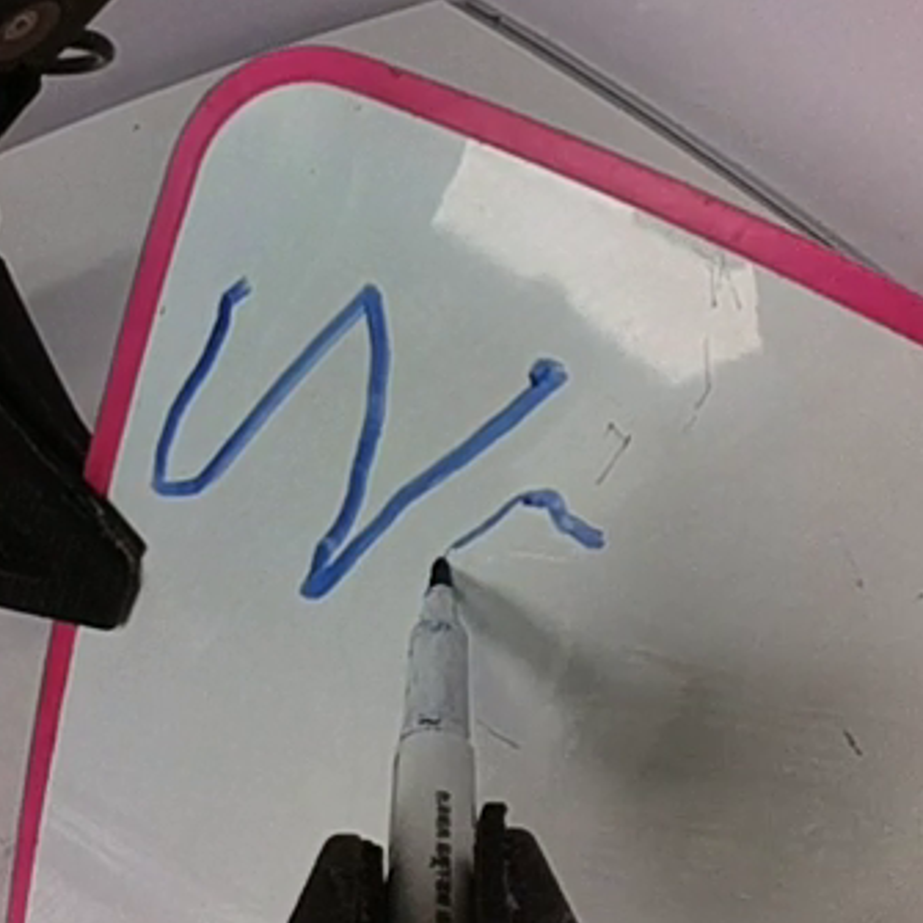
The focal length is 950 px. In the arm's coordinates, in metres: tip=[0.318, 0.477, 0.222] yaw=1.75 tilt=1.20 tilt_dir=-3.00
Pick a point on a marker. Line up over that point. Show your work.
Marker: at (439, 698)
Where the gripper would land: (444, 868)
Gap right in the image ≈ 0.000 m
Gap up in the image ≈ 0.024 m
Image right, in the arm's axes = (cos(yaw), sin(yaw)) = (cos(1.75), sin(1.75)) = (-0.178, 0.984)
Image up, in the arm's axes = (-sin(yaw), cos(yaw)) = (-0.984, -0.178)
Move = gap right × image right + gap up × image up = 0.000 × (-0.178, 0.984) + 0.024 × (-0.984, -0.178) = (-0.024, -0.004) m
New position = tip + move = (0.318, 0.477) + (-0.024, -0.004) = (0.294, 0.473) m
Length of the move = √((-0.024)² + (-0.004)²) = 0.024 m
Lined up before moving (within 0.02 m)? 0.024 ≥ 0.02, so no
